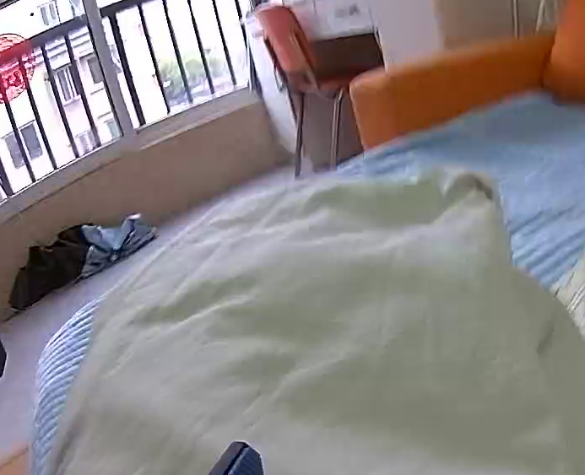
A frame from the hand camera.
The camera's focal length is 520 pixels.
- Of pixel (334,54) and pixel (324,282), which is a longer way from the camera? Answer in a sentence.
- It would be pixel (334,54).
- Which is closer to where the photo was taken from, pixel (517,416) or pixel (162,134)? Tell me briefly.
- Pixel (517,416).
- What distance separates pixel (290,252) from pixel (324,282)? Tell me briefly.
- About 1.5 inches.
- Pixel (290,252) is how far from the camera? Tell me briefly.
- 11.8 inches from the camera.
